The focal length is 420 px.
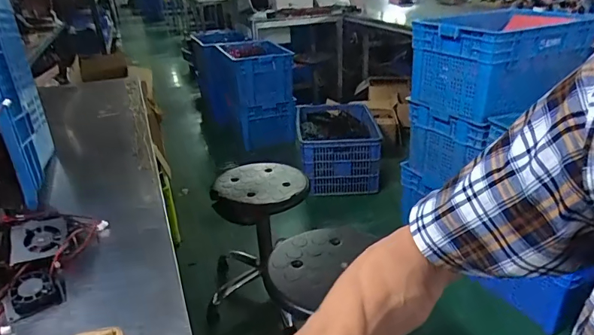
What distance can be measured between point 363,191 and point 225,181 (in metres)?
1.03

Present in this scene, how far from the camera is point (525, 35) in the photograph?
1.29 m

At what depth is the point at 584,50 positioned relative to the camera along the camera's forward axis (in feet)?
4.67

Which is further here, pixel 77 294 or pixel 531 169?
pixel 77 294

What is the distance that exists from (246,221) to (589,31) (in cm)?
128.6

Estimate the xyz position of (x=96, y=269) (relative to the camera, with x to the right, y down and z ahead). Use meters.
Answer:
(-0.241, 0.123, 0.512)

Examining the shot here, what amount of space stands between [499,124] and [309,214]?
995mm

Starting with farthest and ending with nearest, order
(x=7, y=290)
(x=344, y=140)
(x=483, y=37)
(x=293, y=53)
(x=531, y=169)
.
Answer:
(x=293, y=53) → (x=344, y=140) → (x=483, y=37) → (x=7, y=290) → (x=531, y=169)

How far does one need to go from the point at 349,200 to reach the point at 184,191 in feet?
3.05

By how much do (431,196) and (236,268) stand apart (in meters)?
1.61

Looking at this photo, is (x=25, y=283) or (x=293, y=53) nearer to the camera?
(x=25, y=283)

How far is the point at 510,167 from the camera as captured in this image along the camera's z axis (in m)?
0.30

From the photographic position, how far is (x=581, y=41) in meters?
1.39

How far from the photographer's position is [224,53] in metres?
2.77

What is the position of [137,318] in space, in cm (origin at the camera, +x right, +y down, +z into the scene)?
(-16.2, 15.4, 43.0)

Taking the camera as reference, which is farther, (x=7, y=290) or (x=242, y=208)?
(x=242, y=208)

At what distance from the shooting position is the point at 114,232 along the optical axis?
575 millimetres

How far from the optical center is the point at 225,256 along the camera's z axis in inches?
71.37

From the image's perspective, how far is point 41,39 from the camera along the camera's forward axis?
2152 mm

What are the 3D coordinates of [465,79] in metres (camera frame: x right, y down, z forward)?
(0.557, -0.290, 1.391)

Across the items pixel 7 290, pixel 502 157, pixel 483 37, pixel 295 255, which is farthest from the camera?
pixel 483 37

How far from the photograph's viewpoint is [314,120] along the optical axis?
2.44 metres

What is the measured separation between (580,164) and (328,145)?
190.1cm
